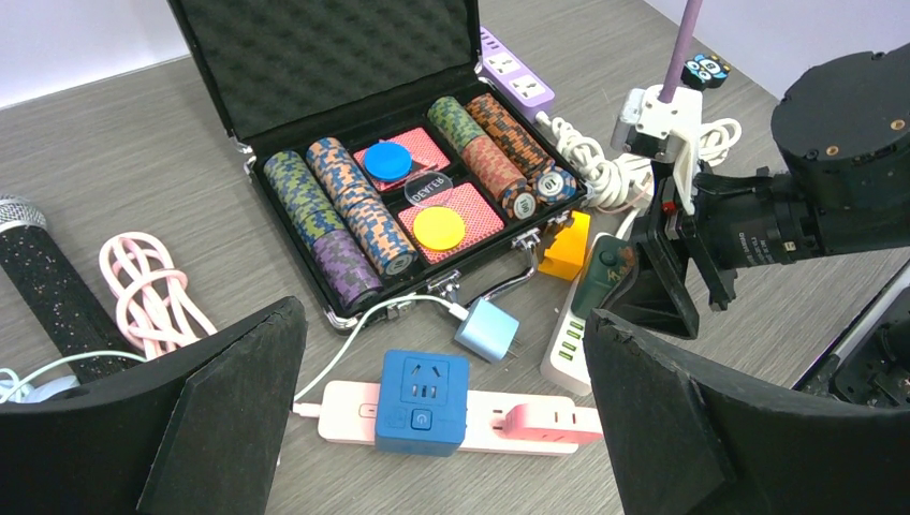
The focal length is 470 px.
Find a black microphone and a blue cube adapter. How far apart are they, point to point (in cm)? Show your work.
Black microphone: pixel (47, 291), depth ~ 36.6 cm
Blue cube adapter: pixel (422, 398), depth ~ 30.8 cm
Offset in the image plane ~ 31.0 cm
Depth offset = 36.6 - 30.8 = 5.8 cm
Distance = sqrt(offset in the image plane**2 + depth offset**2) = sqrt(31.0**2 + 5.8**2) = 31.5 cm
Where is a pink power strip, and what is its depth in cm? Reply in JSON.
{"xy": [345, 408], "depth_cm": 35.6}
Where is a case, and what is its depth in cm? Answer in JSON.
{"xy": [323, 64], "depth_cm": 46.8}
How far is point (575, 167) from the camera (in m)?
0.518
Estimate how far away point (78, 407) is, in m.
0.061
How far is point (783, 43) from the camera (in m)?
0.669
